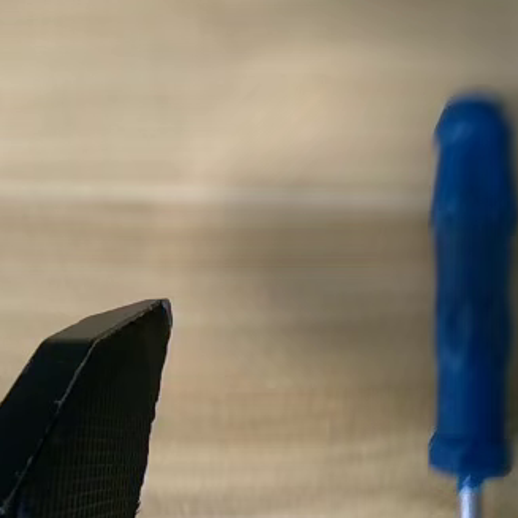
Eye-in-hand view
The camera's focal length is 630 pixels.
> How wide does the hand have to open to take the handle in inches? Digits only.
0.6
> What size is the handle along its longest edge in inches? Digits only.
3.4
